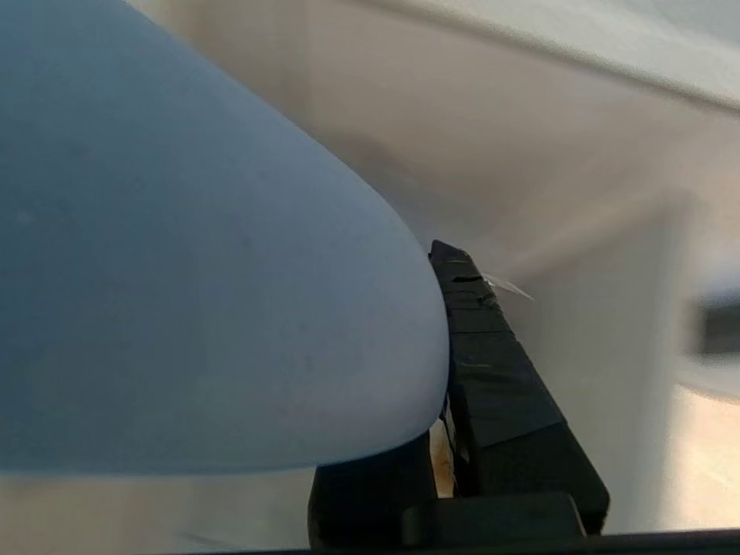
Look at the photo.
larger camera distance the spot at (469, 236) or the spot at (694, 473) = the spot at (694, 473)
measured depth of the spot at (650, 447) = 31.4 cm
the spot at (320, 119) depth estimate = 50.7 cm
the spot at (728, 421) to the spot at (635, 474) depth separation = 76.6 cm
estimated depth of the spot at (682, 258) = 34.4 cm
